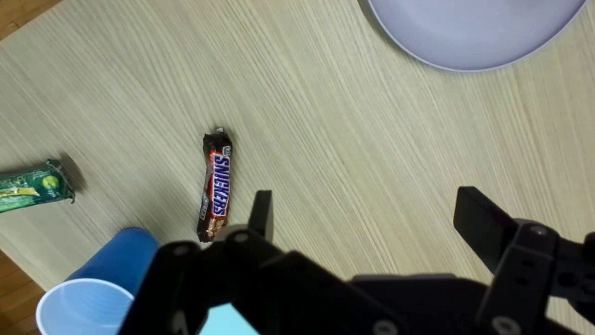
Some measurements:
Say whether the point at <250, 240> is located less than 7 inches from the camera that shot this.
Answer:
yep
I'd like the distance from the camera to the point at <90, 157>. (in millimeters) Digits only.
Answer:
383
